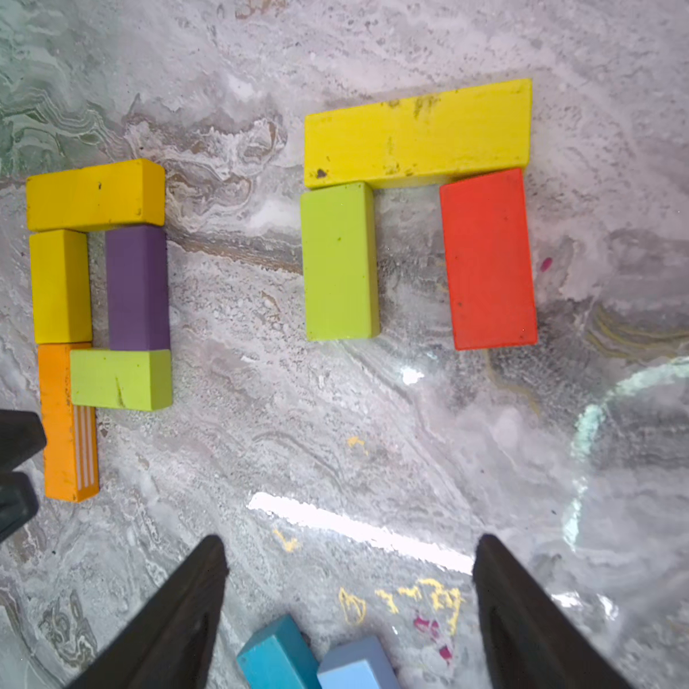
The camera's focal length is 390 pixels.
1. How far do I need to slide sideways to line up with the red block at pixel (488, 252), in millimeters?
right: 52
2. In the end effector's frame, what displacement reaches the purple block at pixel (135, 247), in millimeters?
left: 110, up: 37, forward: 135
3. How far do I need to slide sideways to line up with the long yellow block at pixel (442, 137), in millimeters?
right: 36
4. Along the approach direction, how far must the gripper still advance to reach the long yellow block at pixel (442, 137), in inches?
4.0
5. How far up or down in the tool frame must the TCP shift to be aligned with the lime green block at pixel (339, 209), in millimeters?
up: 60
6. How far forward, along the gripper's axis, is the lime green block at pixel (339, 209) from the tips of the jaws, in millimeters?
105
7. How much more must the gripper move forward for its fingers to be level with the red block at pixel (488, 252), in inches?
3.1
